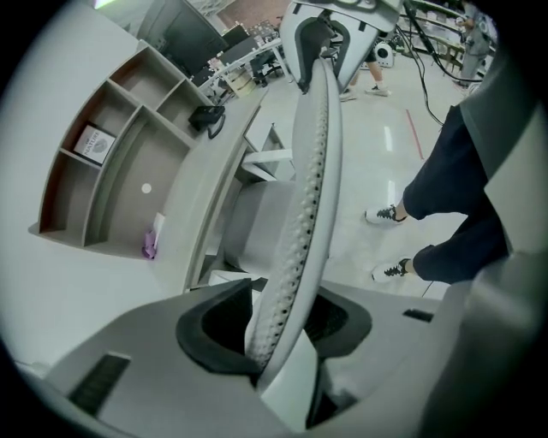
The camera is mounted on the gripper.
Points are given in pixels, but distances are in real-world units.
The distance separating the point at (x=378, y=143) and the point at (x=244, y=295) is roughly 1381 mm.
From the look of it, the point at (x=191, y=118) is 551 mm from the camera.
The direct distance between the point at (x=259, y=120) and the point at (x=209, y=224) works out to 511 mm.
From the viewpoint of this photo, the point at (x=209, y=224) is 435 mm away.
